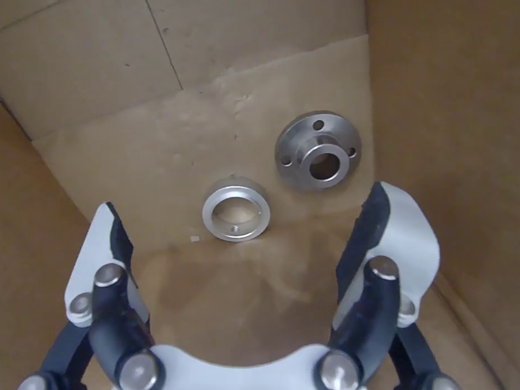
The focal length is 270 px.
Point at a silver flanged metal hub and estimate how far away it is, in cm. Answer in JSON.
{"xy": [318, 151], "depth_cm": 16.1}
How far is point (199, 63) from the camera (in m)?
0.151
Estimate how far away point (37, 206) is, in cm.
17.0
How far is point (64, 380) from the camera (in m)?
0.068
